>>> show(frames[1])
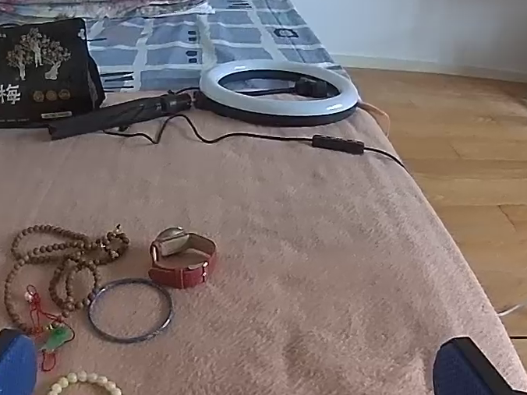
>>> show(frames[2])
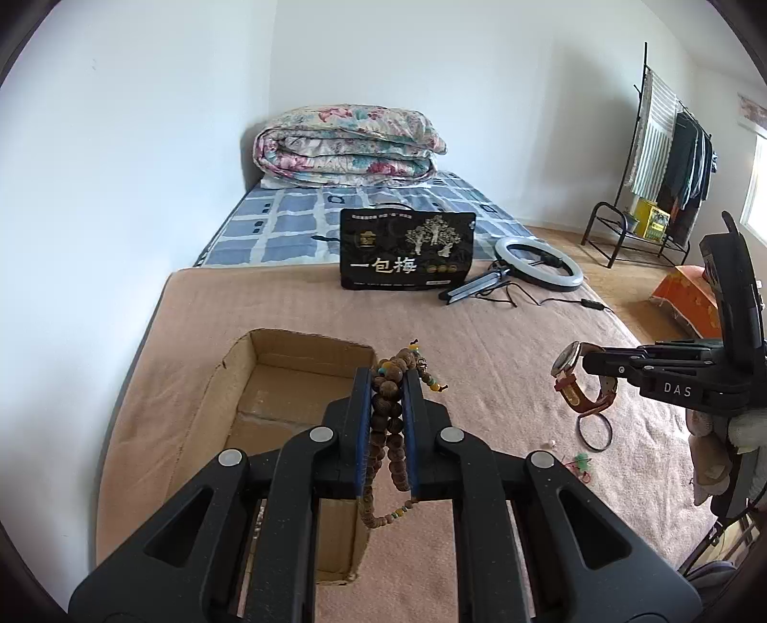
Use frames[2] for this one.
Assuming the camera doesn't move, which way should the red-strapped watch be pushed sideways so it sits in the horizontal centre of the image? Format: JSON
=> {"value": "left"}
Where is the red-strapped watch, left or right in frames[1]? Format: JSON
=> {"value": "left"}
